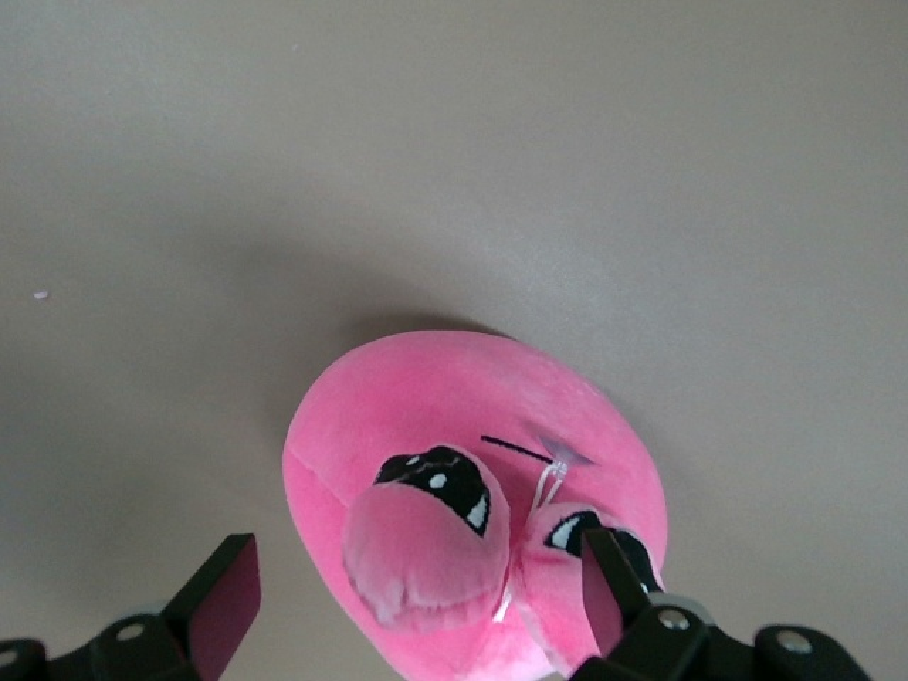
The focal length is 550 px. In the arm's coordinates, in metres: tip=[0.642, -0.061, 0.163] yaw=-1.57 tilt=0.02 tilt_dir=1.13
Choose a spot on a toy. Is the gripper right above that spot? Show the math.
Toy: at (468, 481)
Spot straight below the gripper: (421, 542)
Offset right in the image ~ 0.015 m
Offset up in the image ~ 0.015 m
Image right, in the arm's axes = (cos(yaw), sin(yaw)) = (cos(-1.57), sin(-1.57)) = (0.001, -1.000)
Image up, in the arm's axes = (-sin(yaw), cos(yaw)) = (1.000, 0.001)
Move = offset right * image right + offset up * image up = 0.015 * (0.001, -1.000) + 0.015 * (1.000, 0.001) = (0.015, -0.015) m
Target = tip + move = (0.642, -0.061) + (0.015, -0.015) = (0.657, -0.076) m
Length of the move = sqrt(0.015**2 + (-0.015)**2) = 0.021 m
Lined up (within 0.02 m)? 0.021 >= 0.02, so no
